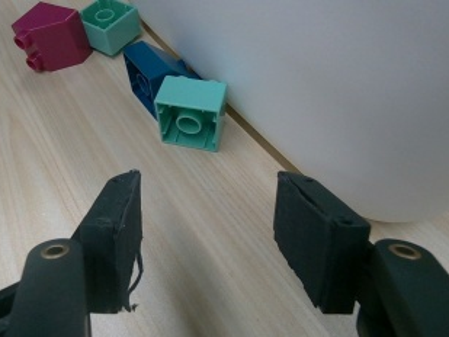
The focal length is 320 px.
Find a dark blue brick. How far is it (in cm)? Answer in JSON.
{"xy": [150, 77], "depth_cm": 15.9}
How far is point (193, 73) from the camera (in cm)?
18.6
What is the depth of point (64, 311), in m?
0.053
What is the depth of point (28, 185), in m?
0.166
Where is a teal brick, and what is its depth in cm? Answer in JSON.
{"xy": [189, 112], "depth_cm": 15.4}
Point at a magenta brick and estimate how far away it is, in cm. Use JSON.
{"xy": [51, 35], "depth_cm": 19.6}
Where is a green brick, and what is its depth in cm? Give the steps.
Pixel: (108, 25)
Endpoints: (86, 34), (138, 16)
Apparent size = √((138 - 86)² + (34 - 16)²) = 55 px
True size ≈ 3.7 cm
Depth = focal length × true size / apparent size = 320 × 3.7 / 55 = 21.5 cm
